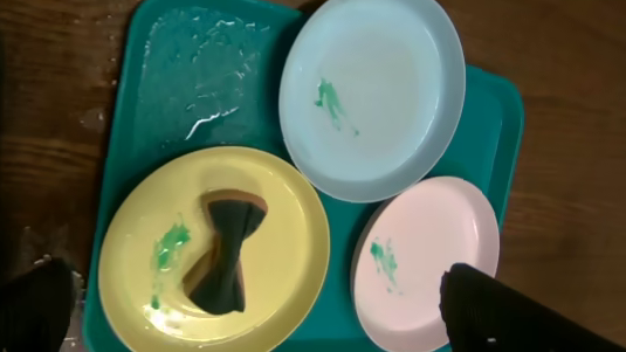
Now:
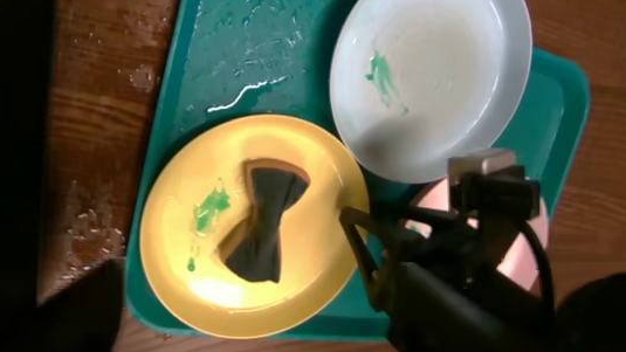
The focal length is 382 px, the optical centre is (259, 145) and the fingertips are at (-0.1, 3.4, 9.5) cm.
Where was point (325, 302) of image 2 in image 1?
[294, 327]
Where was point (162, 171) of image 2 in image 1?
[118, 210]
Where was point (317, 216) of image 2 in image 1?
[278, 243]
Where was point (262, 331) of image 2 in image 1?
out of view
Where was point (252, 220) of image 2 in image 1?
[216, 253]
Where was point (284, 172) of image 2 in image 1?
[241, 202]
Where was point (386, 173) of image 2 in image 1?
[343, 195]
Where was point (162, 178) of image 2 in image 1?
[118, 217]
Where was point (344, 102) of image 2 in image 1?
[296, 128]
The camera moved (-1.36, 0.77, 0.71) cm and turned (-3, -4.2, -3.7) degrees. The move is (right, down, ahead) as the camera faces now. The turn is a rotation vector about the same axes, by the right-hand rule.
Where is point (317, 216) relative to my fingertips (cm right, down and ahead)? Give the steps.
Same point in image 1: (278, 243)
Lens distortion: small
With the camera's turn undone = (278, 243) rotated by (3, 4.2, 3.7) degrees = (300, 224)
Shift in x = 300 - 317 = -17 px
Pixels from centre = 300 - 259 = 41 px
Depth = (focal length * move right - pixels from centre * move ahead) / shift = (382 * (-1.36) - 41 * 0.71) / (-17) = (-519.52 - 29.11) / (-17) = -548.63 / (-17) = 32.3 cm
Right of the camera = (x - centre x) * depth / focal length = (317 - 259) * 32.3 / 382 = 4.9 cm
Down from the camera = (y - centre y) * depth / focal length = (216 - 145) * 32.3 / 382 = 6.0 cm
Offset = (right, down, depth) - fingertips = (4.9, 6.0, 32.3) - (-0.1, 3.4, 9.5) = (5.0, 2.6, 22.8) cm
Between the fingers? no
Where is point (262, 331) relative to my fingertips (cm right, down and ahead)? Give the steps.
Same point in image 1: out of view, so can't triangulate
Depth by eye ≈ 32.0 cm
Right of the camera ≈ 0.3 cm
Down from the camera ≈ 15.8 cm
Offset = (right, down, depth) - fingertips = (0.3, 15.8, 32.0) - (-0.1, 3.4, 9.5) = (0.4, 12.4, 22.5) cm
Between the fingers? no
